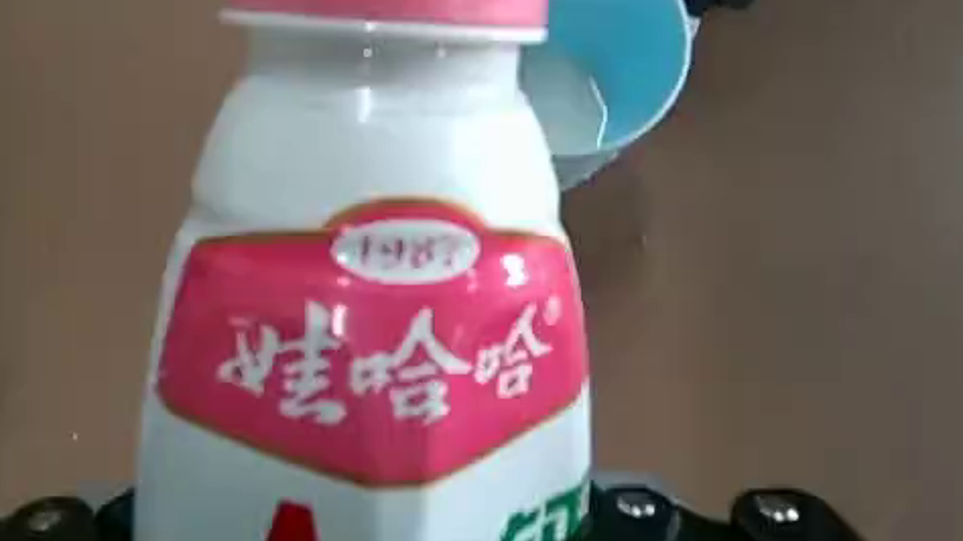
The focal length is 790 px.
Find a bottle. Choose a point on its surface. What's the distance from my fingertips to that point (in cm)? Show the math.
Where the fingertips would meet: at (396, 421), depth ~ 15.6 cm
Bottle: at (374, 340), depth ~ 7.5 cm
Forward = object depth - fingertip depth = 7.5 - 15.6 = -8.1 cm
Right of the fingertips ~ 0.2 cm
Down from the fingertips ~ -3.4 cm
Distance = sqrt(forward**2 + right**2 + down**2) = sqrt((-8.1)**2 + 0.2**2 + (-3.4)**2) = 8.8 cm
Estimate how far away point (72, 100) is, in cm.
30.8
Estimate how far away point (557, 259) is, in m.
0.088
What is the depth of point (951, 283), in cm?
28.9
